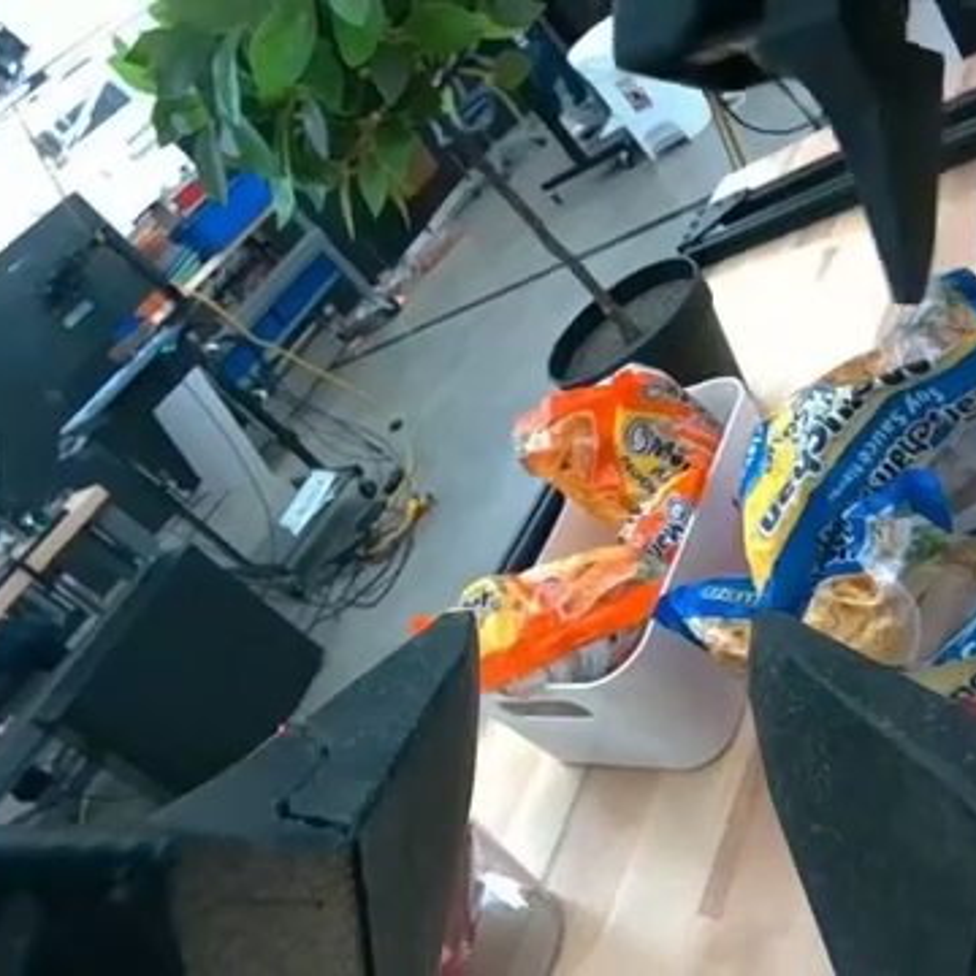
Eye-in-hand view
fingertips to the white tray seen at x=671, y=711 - 29 cm
